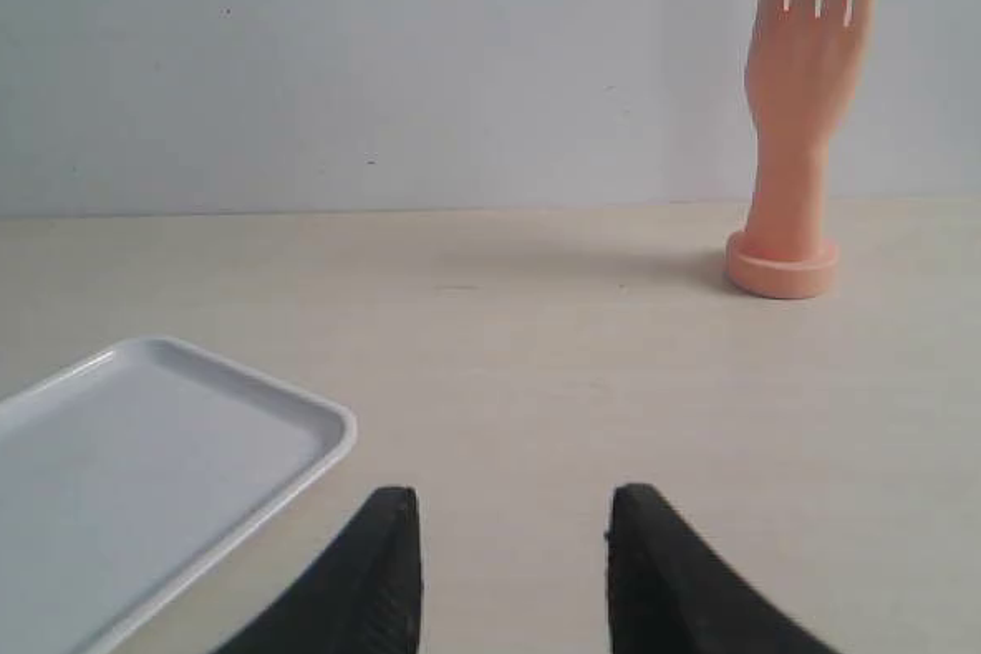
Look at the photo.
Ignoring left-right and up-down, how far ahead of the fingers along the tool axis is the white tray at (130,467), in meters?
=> Approximately 0.265m.
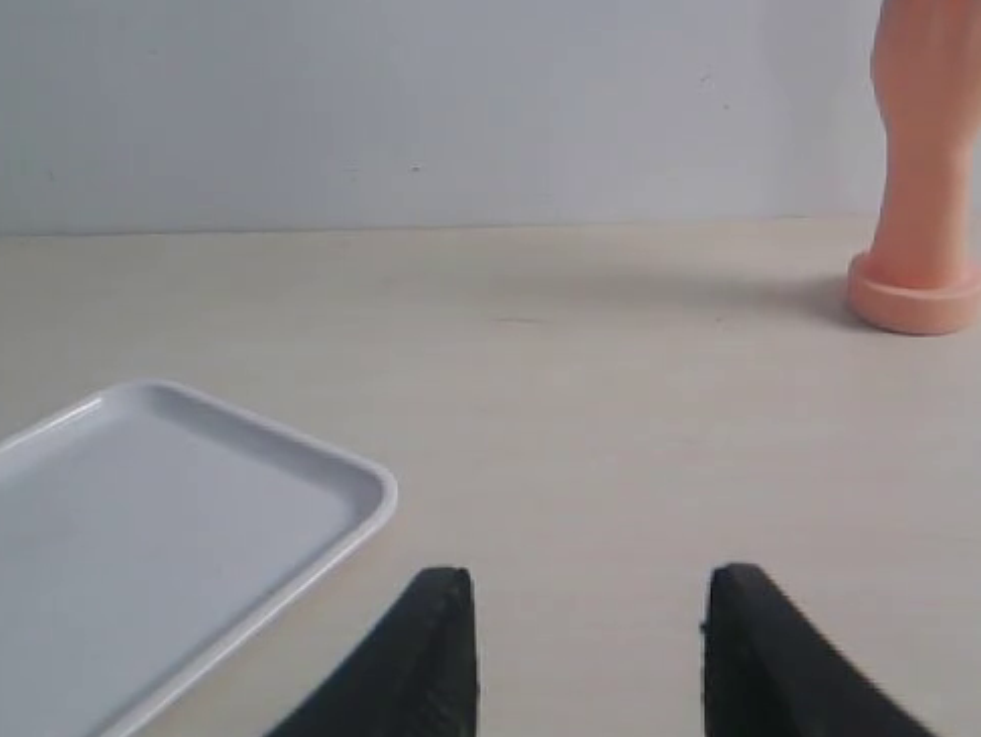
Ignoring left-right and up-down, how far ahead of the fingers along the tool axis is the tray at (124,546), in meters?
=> Approximately 0.262m.
